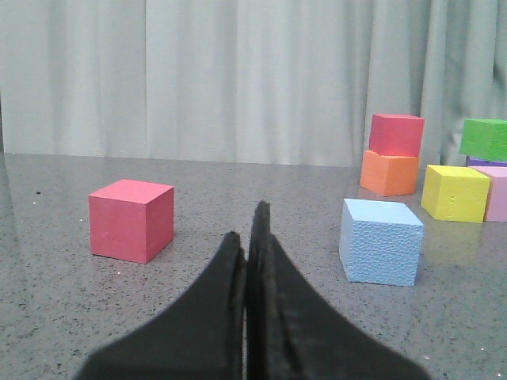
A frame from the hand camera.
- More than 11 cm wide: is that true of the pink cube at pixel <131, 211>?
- no
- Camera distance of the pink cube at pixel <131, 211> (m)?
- Maybe 0.358 m.
